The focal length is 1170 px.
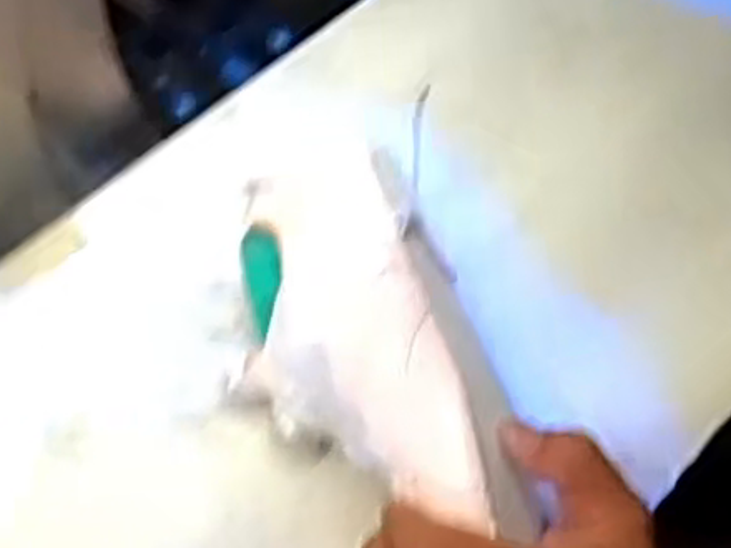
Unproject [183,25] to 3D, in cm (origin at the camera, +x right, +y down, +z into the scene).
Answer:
(-11.1, -15.1, 70.3)

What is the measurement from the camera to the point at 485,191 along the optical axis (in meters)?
0.569

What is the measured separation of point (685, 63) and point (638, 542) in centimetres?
29.0

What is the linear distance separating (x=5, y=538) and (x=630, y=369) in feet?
0.896

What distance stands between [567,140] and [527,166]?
27 mm

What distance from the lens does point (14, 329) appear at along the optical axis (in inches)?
21.18

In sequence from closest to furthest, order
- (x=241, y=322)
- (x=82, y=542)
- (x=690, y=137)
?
(x=82, y=542)
(x=241, y=322)
(x=690, y=137)

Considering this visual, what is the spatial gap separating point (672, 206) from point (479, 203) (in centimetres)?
9.3

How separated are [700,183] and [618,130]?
0.049 m

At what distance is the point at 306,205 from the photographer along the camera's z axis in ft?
1.749

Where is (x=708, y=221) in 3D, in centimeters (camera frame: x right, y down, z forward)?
(16.4, -2.5, 56.2)

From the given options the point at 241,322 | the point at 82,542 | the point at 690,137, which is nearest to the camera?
the point at 82,542

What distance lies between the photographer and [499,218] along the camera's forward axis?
560 millimetres

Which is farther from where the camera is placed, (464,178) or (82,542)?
(464,178)

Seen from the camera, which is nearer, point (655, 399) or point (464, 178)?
point (655, 399)

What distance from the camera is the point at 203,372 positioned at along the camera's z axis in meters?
0.521

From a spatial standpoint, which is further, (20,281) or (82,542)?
(20,281)

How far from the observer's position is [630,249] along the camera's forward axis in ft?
1.811

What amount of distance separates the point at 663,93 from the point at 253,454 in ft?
0.933

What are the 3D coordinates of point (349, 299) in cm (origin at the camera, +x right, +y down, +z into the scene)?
(-0.7, 1.0, 47.0)

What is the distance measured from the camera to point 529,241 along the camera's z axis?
0.553m

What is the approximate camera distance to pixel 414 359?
0.444 metres

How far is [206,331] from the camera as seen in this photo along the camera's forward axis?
53.3cm
